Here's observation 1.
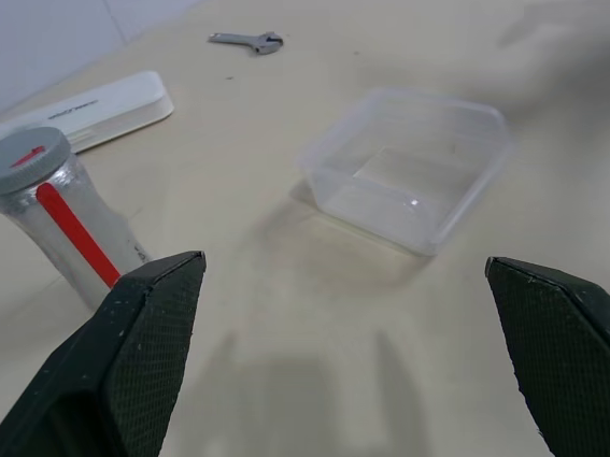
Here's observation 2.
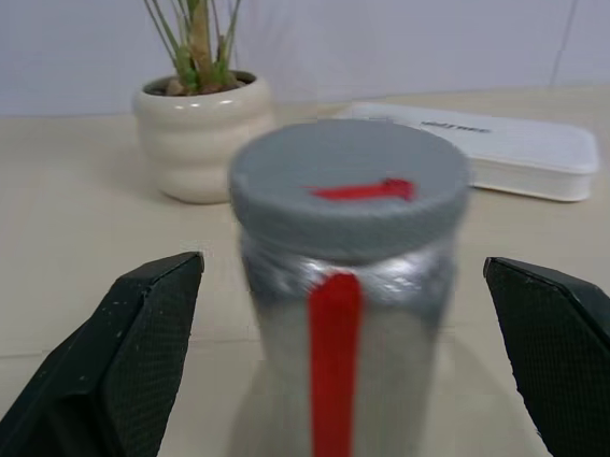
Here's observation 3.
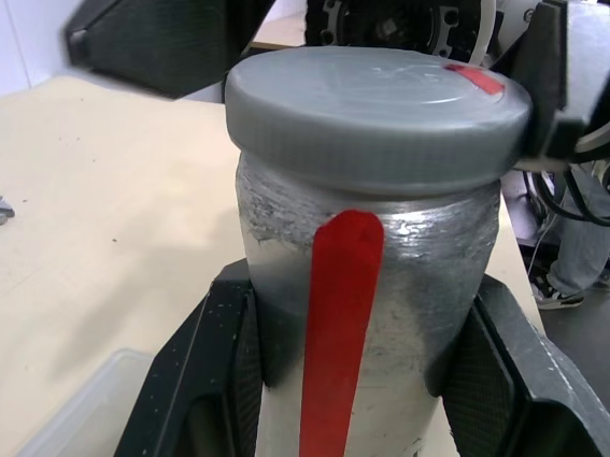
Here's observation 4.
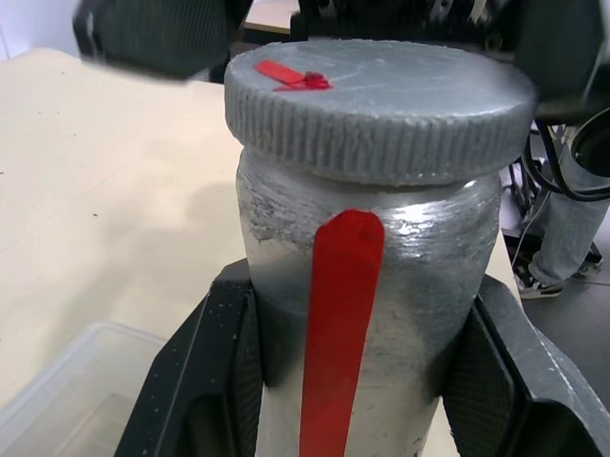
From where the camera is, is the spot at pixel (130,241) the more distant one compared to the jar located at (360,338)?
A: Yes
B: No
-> A
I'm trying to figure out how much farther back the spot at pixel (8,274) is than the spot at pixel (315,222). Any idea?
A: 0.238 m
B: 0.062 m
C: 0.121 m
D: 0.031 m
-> A
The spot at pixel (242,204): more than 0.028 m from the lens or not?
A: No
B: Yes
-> B
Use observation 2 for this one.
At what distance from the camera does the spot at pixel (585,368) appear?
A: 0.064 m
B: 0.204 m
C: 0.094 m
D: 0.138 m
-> A
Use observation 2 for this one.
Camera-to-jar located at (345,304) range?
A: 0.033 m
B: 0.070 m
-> B
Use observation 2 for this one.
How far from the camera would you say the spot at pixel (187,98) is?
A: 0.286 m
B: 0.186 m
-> A
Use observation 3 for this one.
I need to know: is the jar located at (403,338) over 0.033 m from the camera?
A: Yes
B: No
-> A
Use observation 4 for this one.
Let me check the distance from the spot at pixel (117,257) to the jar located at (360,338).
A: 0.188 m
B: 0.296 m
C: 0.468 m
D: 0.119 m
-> B
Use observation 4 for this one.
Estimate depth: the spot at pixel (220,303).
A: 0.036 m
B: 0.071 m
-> B
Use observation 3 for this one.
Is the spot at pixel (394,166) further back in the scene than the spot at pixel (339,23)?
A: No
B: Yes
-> A
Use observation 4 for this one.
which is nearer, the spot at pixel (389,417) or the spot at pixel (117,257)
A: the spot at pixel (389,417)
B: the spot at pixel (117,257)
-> A
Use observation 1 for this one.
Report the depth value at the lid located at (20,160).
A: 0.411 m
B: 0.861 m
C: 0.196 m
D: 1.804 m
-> C
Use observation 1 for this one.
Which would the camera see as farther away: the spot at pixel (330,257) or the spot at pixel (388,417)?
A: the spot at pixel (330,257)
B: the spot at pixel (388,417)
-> A
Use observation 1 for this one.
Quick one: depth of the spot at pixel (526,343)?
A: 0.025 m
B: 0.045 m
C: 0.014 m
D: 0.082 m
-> D
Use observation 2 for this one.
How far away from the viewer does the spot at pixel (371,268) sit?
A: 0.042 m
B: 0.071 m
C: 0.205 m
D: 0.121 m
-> B
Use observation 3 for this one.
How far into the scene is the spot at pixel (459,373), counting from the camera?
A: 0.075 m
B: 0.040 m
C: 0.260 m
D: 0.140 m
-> A
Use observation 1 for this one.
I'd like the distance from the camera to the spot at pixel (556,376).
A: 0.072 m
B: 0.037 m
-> A
